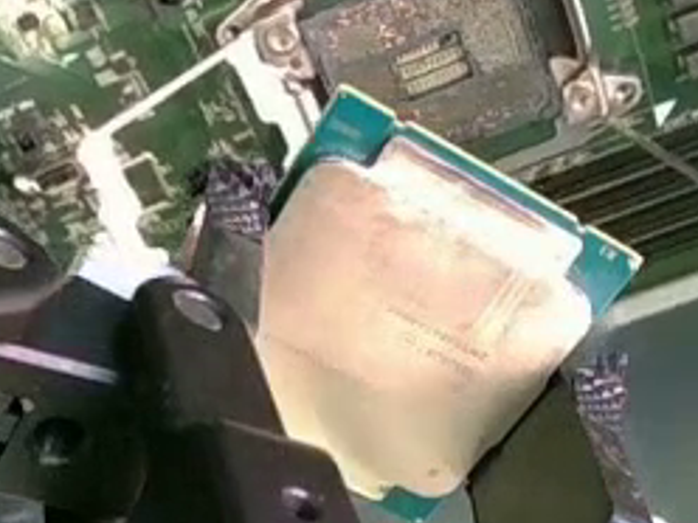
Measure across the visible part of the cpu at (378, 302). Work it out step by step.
Real size ≈ 4.2 cm
Edges: (266, 235), (537, 397)
Size in the image = √((537 - 266)² + (397 - 235)²) = 316 px
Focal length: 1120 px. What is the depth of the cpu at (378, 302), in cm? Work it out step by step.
Depth = focal length × real size / size in the image = 1120 × 4.2 / 316 = 14.9 cm
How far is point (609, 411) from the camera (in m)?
0.145
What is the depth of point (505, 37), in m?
0.300
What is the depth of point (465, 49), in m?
0.302
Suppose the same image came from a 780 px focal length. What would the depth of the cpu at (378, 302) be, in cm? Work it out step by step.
Depth = focal length × real size / size in the image = 780 × 4.2 / 316 = 10.4 cm
